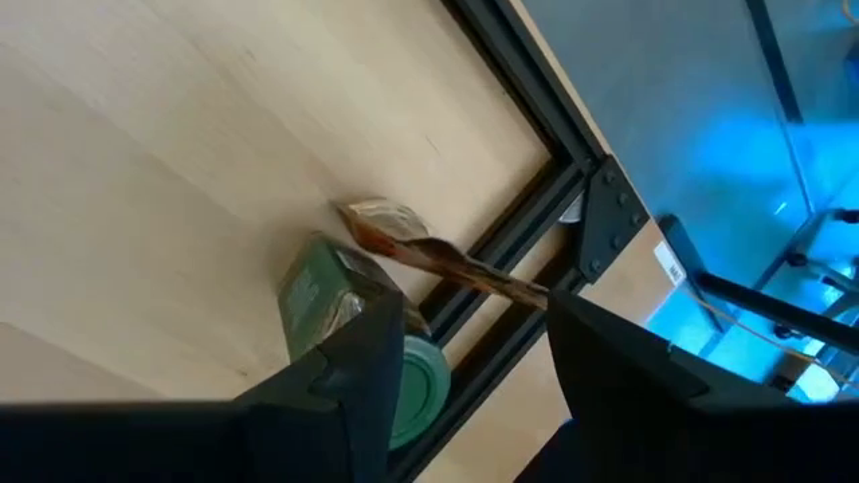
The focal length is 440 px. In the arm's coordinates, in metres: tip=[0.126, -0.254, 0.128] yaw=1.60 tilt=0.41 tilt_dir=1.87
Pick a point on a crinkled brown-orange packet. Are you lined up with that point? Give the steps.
Crinkled brown-orange packet: pixel (410, 239)
Going straight down, the gripper lands at: (357, 221)
Error right in the picture ~ 0.017 m
Error up in the picture ~ -0.004 m
Picture right, in the arm's axes = (cos(yaw), sin(yaw)) = (cos(1.60), sin(1.60)) = (-0.029, 1.000)
Picture up, in the arm's axes = (-sin(yaw), cos(yaw)) = (-1.000, -0.029)
Move = error right * picture right + error up * picture up = 0.017 * (-0.029, 1.000) + (-0.004) * (-1.000, -0.029) = (0.004, 0.017) m
New position = tip + move = (0.126, -0.254) + (0.004, 0.017) = (0.130, -0.237) m
Distance to move = sqrt(0.004**2 + 0.017**2) = 0.017 m
Lined up (within 0.02 m)? 0.017 < 0.02, so yes
